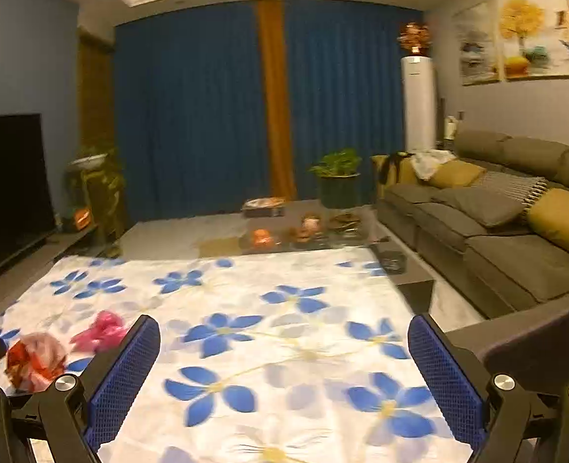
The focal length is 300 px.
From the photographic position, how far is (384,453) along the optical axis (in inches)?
8.27

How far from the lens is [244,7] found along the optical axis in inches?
105.28

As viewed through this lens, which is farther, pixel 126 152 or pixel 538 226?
pixel 126 152

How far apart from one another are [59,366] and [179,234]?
8.667 feet

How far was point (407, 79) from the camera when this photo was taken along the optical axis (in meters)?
2.80

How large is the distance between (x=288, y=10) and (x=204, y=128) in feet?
5.39

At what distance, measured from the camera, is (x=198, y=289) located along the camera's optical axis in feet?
1.73

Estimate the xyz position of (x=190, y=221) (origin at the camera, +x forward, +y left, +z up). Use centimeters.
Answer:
(320.5, 101.6, 10.6)

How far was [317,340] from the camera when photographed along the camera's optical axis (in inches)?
15.01

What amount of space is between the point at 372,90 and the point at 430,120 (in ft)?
2.37

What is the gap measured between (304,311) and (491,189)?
188.2cm

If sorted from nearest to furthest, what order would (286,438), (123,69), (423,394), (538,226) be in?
(286,438) → (423,394) → (538,226) → (123,69)

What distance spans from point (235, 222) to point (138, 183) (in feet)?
4.20

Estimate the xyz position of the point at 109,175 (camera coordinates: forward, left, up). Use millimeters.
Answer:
(2103, 1378, 443)

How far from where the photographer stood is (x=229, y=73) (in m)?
2.92

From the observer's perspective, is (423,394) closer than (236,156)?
Yes

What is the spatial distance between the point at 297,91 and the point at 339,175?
83.48 inches

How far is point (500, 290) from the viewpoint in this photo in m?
1.06

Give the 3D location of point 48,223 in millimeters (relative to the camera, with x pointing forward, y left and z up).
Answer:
(1606, 1587, 58)

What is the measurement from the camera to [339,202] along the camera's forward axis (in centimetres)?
133.6

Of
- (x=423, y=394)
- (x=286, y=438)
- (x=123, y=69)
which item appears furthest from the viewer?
(x=123, y=69)

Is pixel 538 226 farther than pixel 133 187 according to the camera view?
No

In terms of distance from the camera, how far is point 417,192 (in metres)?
2.17
